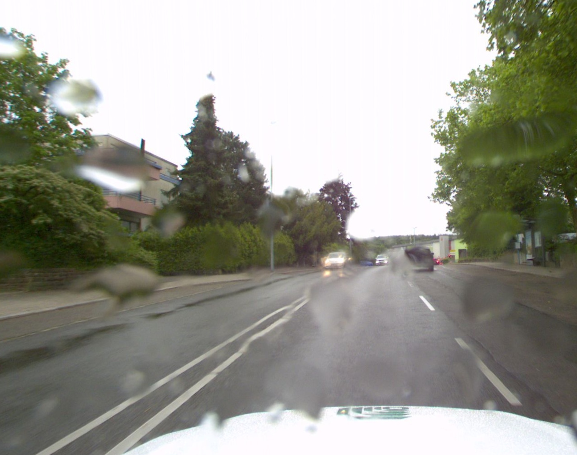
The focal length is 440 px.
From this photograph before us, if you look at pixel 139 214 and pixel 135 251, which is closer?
pixel 135 251

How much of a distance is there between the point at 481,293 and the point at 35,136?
17.8 metres

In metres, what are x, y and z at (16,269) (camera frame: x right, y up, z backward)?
(-8.69, -1.39, -16.38)

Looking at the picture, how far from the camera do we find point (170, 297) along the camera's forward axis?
46.2 ft

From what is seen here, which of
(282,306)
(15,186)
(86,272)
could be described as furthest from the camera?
(86,272)

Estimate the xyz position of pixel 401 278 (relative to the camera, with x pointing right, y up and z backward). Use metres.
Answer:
(5.16, -2.25, -19.11)

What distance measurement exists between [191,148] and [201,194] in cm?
312

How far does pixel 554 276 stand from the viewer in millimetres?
17068

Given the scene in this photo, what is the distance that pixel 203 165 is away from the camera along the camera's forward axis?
3020cm

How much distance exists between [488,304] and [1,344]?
950cm

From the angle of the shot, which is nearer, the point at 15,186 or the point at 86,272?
the point at 15,186

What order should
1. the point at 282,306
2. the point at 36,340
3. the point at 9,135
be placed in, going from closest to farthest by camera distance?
the point at 36,340 → the point at 282,306 → the point at 9,135

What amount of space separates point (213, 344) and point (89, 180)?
47.8ft

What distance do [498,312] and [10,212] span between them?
1713 cm

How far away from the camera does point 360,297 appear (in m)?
12.1

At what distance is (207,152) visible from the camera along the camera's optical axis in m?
31.0

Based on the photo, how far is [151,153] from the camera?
40546 millimetres

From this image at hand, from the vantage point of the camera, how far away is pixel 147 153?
132 ft

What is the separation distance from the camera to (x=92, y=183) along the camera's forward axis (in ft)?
63.6

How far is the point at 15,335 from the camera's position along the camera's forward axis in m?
8.73

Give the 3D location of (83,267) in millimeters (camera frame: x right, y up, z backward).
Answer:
(-7338, -1497, -17980)

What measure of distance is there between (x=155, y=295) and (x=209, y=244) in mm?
12465

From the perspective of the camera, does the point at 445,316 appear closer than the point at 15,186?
Yes
